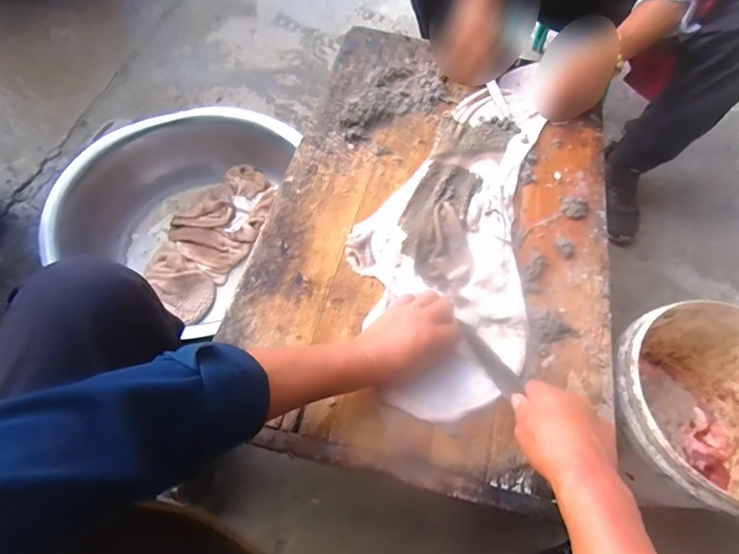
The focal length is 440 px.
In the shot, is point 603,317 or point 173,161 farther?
point 173,161

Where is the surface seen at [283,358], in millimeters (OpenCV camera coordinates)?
(-84, 78, 426)

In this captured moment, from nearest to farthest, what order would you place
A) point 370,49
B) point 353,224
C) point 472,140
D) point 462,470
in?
point 462,470 → point 353,224 → point 472,140 → point 370,49

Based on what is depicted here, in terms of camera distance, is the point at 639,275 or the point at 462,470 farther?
the point at 639,275

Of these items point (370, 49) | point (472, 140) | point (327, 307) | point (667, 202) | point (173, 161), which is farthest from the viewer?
point (667, 202)

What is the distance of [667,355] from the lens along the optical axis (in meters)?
0.80

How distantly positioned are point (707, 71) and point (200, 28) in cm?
134.5

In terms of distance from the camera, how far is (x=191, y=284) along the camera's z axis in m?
0.94

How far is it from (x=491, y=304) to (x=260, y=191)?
68.8 centimetres

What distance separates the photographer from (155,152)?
99.5 cm

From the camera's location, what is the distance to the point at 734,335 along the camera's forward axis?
688 mm

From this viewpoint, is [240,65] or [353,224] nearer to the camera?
[353,224]

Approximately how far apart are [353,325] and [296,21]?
4.173ft

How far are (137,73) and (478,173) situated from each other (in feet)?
3.49

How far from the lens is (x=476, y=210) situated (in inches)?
26.01

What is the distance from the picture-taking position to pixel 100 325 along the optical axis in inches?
15.80

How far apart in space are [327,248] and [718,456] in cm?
73.9

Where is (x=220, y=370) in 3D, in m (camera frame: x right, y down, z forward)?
(-0.126, 0.079, 0.372)

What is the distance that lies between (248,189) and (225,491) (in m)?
0.66

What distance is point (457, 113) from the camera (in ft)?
2.54

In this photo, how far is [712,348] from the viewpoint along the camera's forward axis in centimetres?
73.7

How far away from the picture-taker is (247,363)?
388 millimetres

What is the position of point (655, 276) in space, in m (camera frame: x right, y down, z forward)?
(0.672, -0.001, 1.037)
